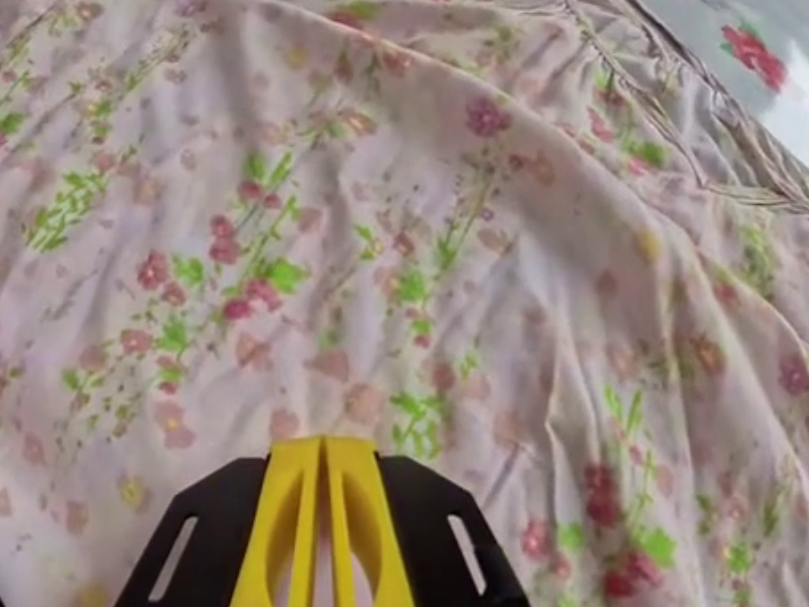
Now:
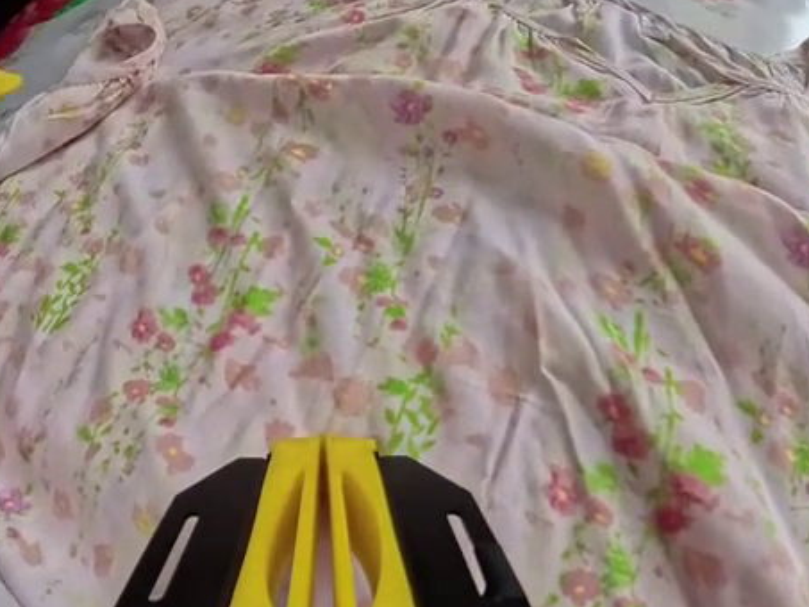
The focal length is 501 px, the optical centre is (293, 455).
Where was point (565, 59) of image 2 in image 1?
[638, 115]
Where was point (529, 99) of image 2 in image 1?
[596, 145]
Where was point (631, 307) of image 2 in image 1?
[633, 385]
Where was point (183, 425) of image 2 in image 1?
[185, 395]
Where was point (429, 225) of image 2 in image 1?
[472, 246]
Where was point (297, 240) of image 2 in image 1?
[336, 220]
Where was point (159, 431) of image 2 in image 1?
[159, 396]
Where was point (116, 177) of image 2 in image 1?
[147, 90]
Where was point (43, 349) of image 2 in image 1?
[32, 268]
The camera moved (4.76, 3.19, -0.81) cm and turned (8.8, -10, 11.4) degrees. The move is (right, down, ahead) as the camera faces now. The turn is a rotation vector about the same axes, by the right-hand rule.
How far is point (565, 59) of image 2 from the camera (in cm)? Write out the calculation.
Same point in image 1: (638, 115)
Lens distortion: too large to triangulate
Depth by eye ≈ 26.6 cm
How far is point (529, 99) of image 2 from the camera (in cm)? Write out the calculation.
Same point in image 1: (596, 145)
Lens distortion: too large to triangulate
Depth by eye ≈ 26.7 cm
